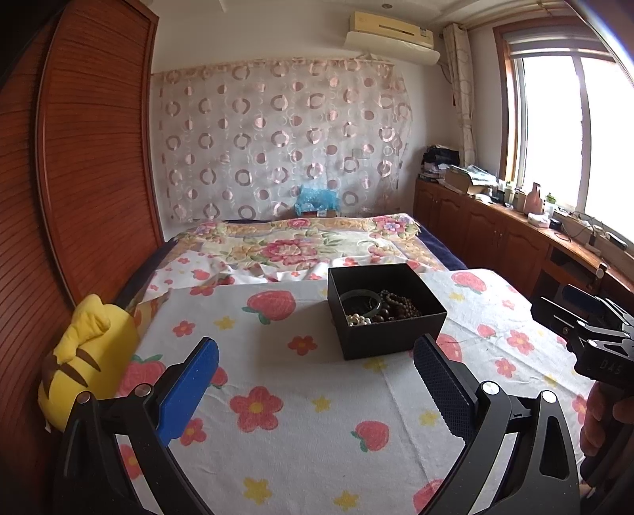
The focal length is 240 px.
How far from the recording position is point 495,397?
54 mm

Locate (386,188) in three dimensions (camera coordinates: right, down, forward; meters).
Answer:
(0.635, -0.735, 2.073)

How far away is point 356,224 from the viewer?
143.8 cm

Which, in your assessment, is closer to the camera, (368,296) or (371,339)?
(371,339)

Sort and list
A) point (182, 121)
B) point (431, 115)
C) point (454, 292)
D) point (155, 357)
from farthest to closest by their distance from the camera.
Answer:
point (431, 115)
point (182, 121)
point (454, 292)
point (155, 357)

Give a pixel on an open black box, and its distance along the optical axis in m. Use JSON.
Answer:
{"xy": [386, 340], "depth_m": 0.265}

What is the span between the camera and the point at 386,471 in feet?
0.503

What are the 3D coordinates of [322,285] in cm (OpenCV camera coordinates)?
(1.0, 2.6, 41.8)

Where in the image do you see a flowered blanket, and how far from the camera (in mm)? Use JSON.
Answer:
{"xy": [293, 241], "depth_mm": 1266}

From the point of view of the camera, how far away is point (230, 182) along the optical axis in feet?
6.323

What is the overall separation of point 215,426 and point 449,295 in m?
0.401

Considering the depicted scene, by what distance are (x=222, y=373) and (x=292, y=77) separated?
7.117ft

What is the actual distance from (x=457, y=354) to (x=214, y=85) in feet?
7.552

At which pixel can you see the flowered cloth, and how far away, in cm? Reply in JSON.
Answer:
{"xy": [300, 435], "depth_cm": 19.1}

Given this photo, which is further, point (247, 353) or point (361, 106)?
point (361, 106)

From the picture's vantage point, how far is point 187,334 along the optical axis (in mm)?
304

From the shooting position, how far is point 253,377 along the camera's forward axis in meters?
0.251

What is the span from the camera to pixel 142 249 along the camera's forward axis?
957mm

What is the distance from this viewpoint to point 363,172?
2047mm
